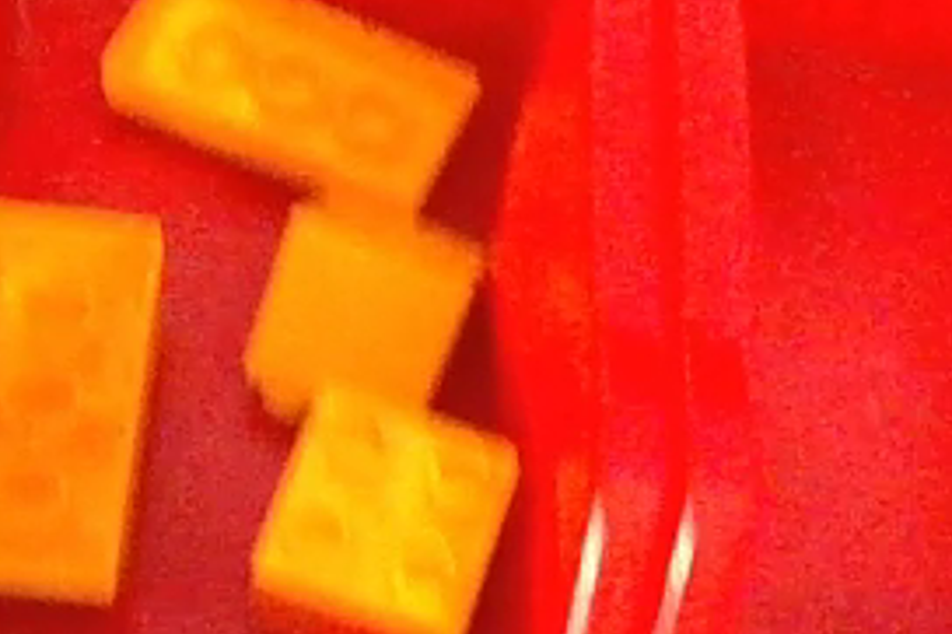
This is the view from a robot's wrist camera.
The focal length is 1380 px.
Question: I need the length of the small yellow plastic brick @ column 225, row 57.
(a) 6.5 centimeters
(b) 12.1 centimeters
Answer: a

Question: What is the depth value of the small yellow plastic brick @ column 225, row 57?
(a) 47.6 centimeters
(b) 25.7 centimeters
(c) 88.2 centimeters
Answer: b

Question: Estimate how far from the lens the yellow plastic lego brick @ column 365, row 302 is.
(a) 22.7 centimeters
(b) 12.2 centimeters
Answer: a

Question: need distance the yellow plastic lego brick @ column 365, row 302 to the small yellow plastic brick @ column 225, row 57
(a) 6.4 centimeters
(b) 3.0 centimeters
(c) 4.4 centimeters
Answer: a

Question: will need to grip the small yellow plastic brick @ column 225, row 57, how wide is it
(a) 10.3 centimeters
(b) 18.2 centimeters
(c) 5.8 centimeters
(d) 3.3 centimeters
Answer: d

